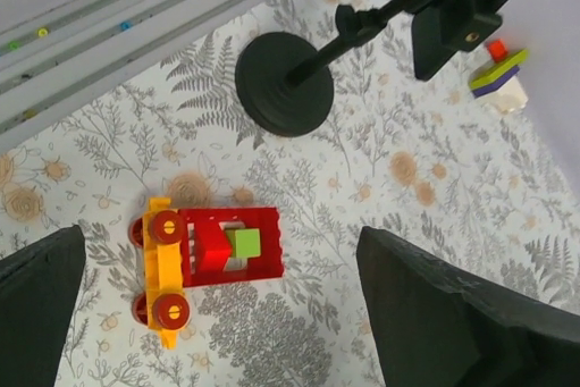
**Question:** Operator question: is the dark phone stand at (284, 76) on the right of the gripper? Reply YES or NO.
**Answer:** YES.

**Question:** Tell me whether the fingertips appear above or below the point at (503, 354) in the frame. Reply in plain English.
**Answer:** In the frame, the fingertips are above the point at (503, 354).

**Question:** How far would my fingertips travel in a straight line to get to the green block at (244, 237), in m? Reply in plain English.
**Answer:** approx 0.285 meters

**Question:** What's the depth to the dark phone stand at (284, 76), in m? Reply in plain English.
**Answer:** The depth is 0.496 meters.

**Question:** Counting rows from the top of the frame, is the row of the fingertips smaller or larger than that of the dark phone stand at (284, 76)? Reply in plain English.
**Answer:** The row number is larger for the fingertips.

